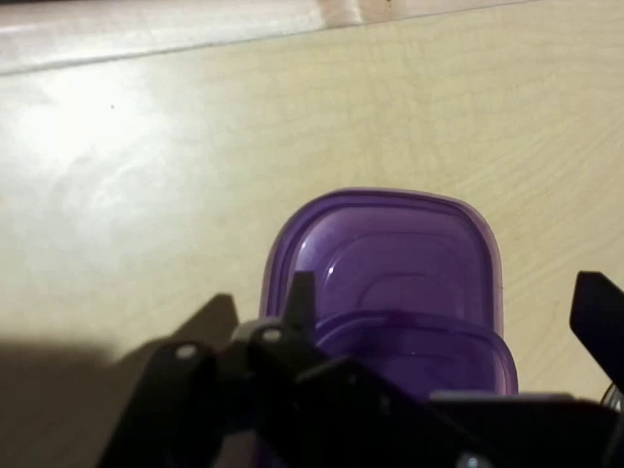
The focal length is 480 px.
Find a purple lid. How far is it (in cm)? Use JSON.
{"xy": [397, 247], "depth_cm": 24.6}
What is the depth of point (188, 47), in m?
0.189
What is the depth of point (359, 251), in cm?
23.3
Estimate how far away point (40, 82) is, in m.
0.159
